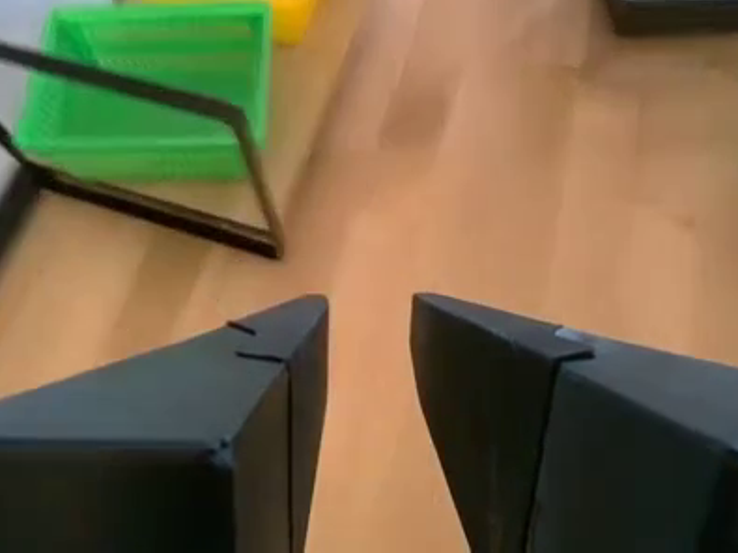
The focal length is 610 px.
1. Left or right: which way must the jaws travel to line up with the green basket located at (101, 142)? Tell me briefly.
Left, as far as I can tell.
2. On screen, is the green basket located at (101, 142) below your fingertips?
No.
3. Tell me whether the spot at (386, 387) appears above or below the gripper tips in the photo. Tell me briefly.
The spot at (386, 387) appears below the gripper tips in the photo.
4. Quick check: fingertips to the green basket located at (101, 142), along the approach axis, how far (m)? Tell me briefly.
Estimated 0.273 m.
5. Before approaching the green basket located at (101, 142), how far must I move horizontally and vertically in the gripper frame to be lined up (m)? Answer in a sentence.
Shift 0.141 m left and 0.026 m down.
